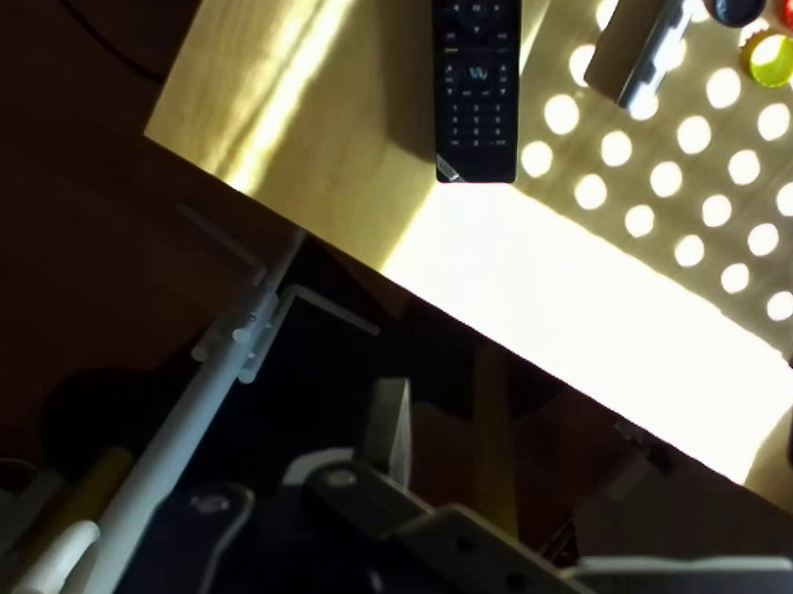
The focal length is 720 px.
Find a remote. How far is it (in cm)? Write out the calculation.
Position in the image: (476, 68)
Opposite edges: (433, 72), (519, 72)
Apparent size = 519 - 433 = 86 px
Actual size ~ 5.5 cm
Depth = focal length * actual size / apparent size = 720 * 5.5 / 86 = 46.0 cm
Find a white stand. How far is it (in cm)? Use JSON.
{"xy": [206, 390], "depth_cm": 75.3}
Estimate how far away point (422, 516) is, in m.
0.100
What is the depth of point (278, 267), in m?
0.985
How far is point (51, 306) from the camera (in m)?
1.391
